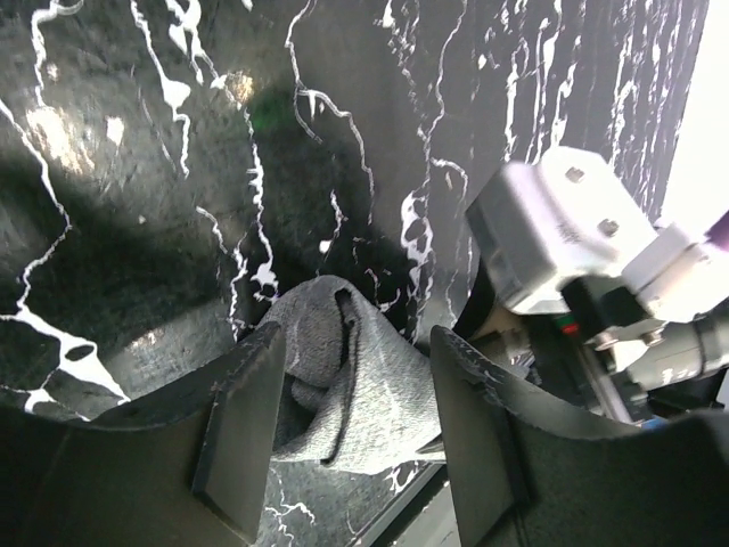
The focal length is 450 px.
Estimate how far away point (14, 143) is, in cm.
10.8
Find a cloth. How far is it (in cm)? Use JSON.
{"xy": [358, 413], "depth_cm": 18.3}
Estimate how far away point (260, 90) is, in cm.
15.0
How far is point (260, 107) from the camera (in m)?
0.152
